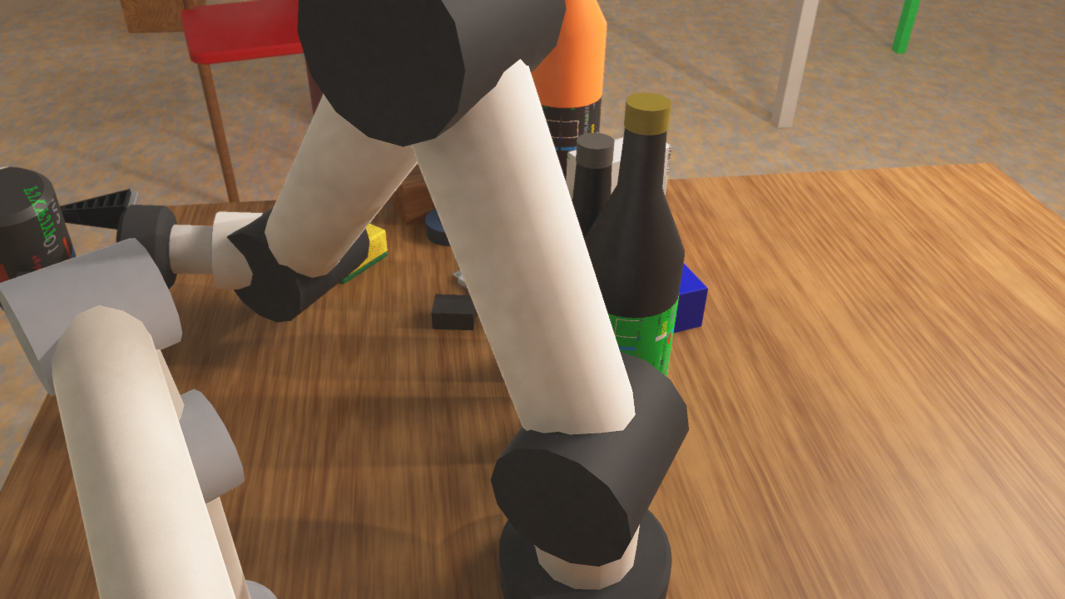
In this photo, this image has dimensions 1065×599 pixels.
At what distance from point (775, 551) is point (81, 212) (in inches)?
26.35

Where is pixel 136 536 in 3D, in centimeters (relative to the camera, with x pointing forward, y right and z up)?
(31.5, -15.0, -9.0)

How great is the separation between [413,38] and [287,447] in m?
0.441

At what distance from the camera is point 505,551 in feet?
1.900

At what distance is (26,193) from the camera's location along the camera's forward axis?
692 millimetres

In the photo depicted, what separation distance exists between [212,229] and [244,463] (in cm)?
21.7

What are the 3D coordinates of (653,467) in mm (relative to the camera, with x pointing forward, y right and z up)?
(496, 72, -100)

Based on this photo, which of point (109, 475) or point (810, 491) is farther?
point (810, 491)

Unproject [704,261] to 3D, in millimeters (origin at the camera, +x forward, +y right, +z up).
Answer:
(941, 195, 43)

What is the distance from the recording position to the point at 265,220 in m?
0.739

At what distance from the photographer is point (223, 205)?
3.364 feet

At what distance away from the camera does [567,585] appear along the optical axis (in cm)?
55.7

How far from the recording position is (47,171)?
8.404ft

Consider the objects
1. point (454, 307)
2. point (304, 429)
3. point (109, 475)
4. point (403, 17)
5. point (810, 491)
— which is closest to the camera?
point (109, 475)

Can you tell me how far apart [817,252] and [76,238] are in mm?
2040

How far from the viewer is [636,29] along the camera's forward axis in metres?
3.731

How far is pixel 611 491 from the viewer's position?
0.462 m

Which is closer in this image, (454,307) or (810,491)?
(810,491)

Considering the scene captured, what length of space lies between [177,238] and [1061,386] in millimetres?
824

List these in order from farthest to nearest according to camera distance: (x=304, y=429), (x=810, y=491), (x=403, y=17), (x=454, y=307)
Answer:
(x=454, y=307), (x=304, y=429), (x=810, y=491), (x=403, y=17)

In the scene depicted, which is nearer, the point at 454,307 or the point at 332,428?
the point at 332,428

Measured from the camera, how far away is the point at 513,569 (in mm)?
567

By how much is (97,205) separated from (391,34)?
1.736 ft
